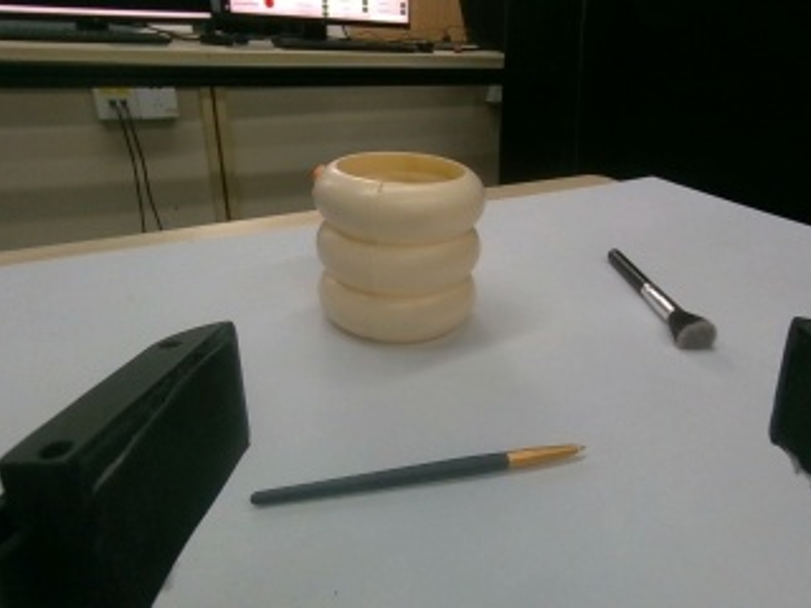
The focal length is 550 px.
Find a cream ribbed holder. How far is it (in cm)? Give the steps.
Pixel: (401, 247)
Endpoints: (318, 247), (477, 247)
Size in the image = 477 - 318 = 159 px
True size ≈ 9.5 cm
Depth = focal length * true size / size in the image = 550 * 9.5 / 159 = 32.9 cm
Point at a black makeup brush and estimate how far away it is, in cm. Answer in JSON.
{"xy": [657, 302], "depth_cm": 39.8}
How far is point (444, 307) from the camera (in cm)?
33.7
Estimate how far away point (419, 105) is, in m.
1.78
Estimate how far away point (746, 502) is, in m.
0.24
